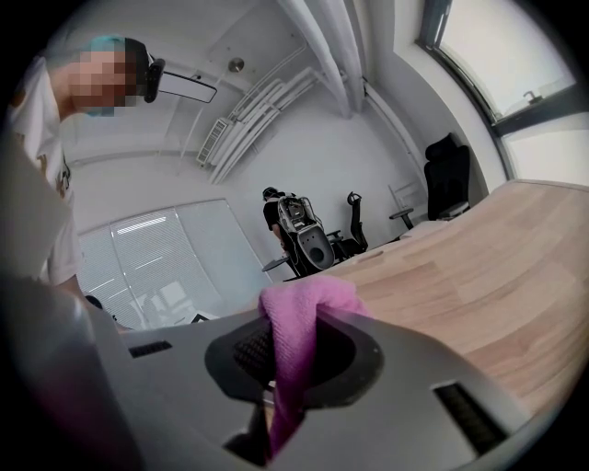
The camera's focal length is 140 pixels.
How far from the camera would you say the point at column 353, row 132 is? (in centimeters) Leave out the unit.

160.6

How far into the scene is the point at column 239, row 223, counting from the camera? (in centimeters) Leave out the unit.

285.3

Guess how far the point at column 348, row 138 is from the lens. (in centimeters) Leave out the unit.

166.6

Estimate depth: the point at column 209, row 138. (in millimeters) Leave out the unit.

1702

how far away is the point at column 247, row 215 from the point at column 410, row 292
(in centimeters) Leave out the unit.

305.4

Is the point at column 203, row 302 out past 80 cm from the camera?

Yes.

